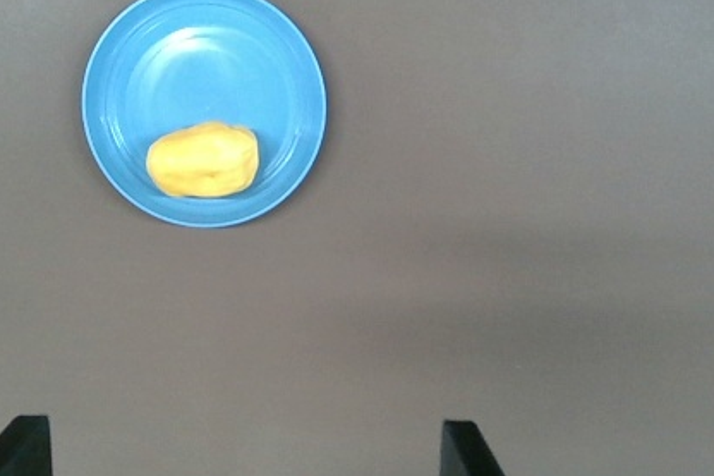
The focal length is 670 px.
[request] If the potato were moved to the opposite side of the gripper, would it then be to the left of the gripper from the camera's view?
A: yes B: no
[reply] B
[request] If the plate @ column 208, row 61 is the target, which direction of camera turn would worsen the aim, left or right?
A: left B: right
[reply] B
